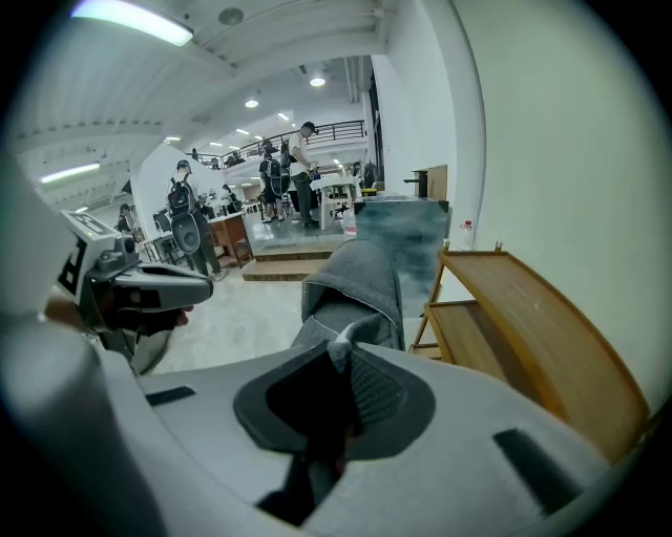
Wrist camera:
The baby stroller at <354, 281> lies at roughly 15 centimetres from the camera.
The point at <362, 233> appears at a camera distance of 85 centimetres.
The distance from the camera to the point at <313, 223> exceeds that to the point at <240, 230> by 60 centimetres.
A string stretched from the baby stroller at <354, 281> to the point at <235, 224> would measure 246 centimetres.
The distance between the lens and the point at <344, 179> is 201 centimetres.
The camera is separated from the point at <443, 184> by 76 centimetres.
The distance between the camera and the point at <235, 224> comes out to 201 centimetres.
